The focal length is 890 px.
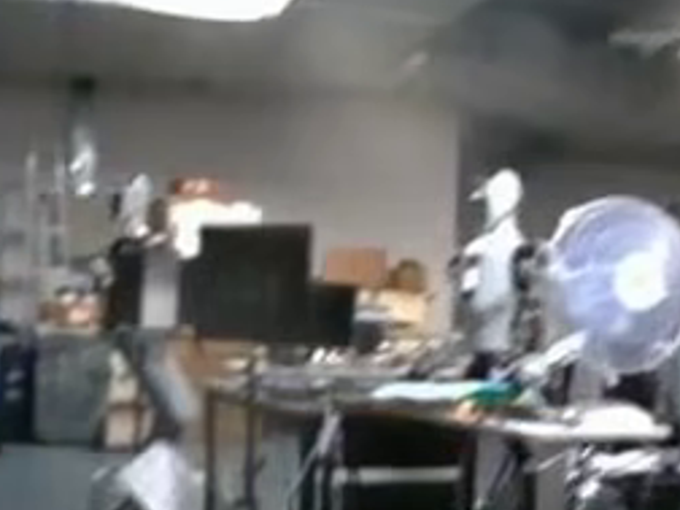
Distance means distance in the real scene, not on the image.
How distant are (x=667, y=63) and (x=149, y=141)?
4.08 metres

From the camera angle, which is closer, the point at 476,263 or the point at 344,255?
the point at 476,263

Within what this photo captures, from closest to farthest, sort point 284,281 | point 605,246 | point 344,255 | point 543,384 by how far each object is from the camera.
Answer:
point 605,246
point 284,281
point 543,384
point 344,255

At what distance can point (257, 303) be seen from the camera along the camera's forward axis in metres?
2.31

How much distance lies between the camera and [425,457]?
4.18 m

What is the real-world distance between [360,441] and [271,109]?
160.49 inches

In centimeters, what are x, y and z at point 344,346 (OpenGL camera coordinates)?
(1.2, -43.8, -421.5)

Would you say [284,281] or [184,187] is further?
[184,187]

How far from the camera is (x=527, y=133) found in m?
7.49

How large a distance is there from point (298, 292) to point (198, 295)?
0.893ft

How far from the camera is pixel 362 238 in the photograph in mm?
7640

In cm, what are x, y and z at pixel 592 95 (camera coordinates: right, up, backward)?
(195.2, 122.4, -728.9)

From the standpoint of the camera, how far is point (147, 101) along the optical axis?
7.38m

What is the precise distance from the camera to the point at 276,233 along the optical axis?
233.0cm

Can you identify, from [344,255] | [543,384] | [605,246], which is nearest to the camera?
[605,246]

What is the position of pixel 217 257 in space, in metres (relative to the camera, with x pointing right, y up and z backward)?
(-0.329, -0.009, -2.348)

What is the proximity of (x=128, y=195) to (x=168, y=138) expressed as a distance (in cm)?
367.5

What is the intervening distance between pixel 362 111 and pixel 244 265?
18.076ft

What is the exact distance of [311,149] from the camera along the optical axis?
7622 millimetres

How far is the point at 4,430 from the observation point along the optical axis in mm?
6026

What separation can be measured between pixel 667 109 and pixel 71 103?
4.71 meters

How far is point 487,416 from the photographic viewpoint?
1.88 meters
